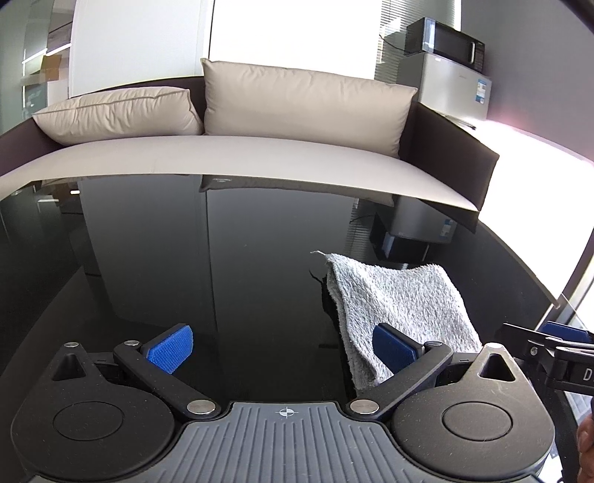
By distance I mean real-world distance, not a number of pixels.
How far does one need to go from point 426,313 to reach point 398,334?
0.420 feet

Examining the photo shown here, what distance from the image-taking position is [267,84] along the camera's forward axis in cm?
103.0

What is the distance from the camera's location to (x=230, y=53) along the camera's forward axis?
1209 millimetres

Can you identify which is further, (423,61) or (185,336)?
(423,61)

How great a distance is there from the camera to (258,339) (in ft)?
0.709

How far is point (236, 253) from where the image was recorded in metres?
0.312

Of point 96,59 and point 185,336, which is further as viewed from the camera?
point 96,59

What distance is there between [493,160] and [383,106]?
1.940 ft

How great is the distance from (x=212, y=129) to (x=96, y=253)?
1085mm

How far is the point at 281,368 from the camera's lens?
0.194 meters

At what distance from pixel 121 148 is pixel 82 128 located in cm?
45.6

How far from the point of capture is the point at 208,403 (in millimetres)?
62

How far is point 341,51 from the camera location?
3.863ft

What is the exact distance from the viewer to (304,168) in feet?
2.469

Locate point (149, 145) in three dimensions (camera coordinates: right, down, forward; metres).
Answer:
(-0.511, -0.442, 0.908)

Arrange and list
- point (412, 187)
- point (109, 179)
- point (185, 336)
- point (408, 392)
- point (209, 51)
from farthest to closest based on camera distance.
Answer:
point (209, 51), point (412, 187), point (109, 179), point (185, 336), point (408, 392)

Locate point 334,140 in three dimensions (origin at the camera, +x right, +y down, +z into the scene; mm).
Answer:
(228, -539, 1149)

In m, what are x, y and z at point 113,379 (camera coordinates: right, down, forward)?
(-0.064, 0.044, 0.083)

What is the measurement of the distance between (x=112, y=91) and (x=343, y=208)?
4.312 feet

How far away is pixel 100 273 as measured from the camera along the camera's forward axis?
26.4cm

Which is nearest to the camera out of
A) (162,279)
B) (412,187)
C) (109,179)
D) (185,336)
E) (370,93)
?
(185,336)

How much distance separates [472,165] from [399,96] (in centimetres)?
52.4

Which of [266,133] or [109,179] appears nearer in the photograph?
[109,179]
